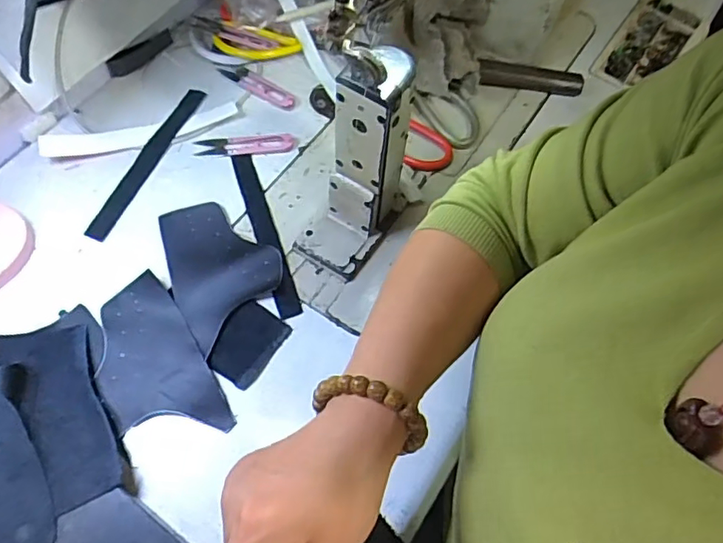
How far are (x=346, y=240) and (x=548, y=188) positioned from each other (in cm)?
24.1

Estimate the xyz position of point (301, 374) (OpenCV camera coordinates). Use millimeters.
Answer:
(-53, 90, 487)

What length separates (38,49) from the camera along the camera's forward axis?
0.559 metres

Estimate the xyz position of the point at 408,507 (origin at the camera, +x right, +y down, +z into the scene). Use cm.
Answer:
(3.7, 18.7, 44.3)

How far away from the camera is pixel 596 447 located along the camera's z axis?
0.251 m

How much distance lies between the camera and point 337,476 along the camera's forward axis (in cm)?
25.3

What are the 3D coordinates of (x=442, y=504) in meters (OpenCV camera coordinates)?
(0.068, 0.196, 0.472)

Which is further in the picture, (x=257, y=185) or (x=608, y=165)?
(x=257, y=185)

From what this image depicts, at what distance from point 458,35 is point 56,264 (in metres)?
0.470

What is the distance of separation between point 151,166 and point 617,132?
1.502 ft

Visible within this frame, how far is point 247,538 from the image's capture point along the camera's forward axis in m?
0.234

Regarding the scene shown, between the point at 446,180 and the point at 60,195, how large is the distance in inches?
15.33

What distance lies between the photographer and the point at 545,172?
33.7 centimetres

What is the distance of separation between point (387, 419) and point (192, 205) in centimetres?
36.6

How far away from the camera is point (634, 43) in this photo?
68.6cm

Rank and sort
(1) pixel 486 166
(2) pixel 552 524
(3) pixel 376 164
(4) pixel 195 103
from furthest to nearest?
1. (4) pixel 195 103
2. (3) pixel 376 164
3. (1) pixel 486 166
4. (2) pixel 552 524

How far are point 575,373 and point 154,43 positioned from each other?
0.611 meters

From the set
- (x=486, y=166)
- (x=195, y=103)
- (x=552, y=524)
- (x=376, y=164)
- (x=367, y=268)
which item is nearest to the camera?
(x=552, y=524)

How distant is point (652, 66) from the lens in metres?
0.681

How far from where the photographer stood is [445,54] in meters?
0.586

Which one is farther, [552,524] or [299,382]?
[299,382]

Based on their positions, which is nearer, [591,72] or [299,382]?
[299,382]

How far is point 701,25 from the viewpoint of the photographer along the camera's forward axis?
0.693 m
